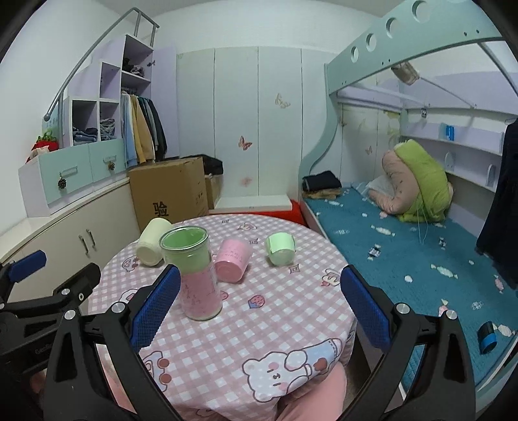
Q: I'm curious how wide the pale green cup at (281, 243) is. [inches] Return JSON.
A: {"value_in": 2.2}
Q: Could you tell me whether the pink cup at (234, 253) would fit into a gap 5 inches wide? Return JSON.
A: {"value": true}
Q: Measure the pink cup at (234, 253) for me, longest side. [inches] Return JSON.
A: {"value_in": 3.2}
